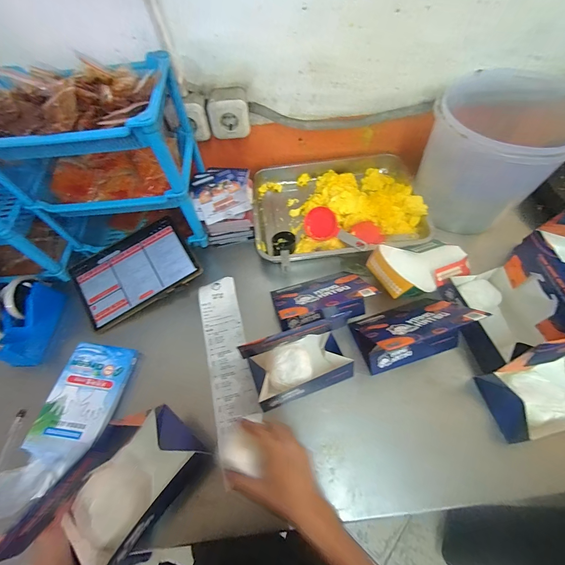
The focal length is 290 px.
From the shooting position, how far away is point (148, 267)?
2.057 feet

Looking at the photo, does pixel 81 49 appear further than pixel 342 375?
Yes

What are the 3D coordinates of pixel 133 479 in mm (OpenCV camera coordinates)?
(-217, 286, 413)

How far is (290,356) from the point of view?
50.5cm

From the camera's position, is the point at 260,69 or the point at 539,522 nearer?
the point at 260,69

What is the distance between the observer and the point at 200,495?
46.0 cm

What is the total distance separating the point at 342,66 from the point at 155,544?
0.888 m

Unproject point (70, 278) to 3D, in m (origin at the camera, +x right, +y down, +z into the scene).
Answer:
(-0.474, -0.008, 0.634)

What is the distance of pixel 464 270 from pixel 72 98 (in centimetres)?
75.9

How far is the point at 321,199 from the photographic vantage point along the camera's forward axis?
2.318 feet

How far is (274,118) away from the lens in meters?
0.630

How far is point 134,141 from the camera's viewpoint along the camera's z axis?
0.449 meters

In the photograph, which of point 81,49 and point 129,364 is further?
point 81,49

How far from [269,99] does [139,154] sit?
0.302 m

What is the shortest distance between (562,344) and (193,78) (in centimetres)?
75.9

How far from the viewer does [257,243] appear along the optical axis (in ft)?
2.085

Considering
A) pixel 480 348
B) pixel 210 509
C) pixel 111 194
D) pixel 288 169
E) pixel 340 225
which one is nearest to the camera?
pixel 210 509

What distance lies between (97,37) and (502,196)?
0.919 metres

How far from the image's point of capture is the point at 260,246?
2.091ft

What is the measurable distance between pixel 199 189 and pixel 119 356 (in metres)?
0.397

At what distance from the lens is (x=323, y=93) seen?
0.623 meters

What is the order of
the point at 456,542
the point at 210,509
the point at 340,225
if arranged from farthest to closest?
1. the point at 456,542
2. the point at 340,225
3. the point at 210,509

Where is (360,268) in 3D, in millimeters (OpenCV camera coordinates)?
(168, -30, 630)
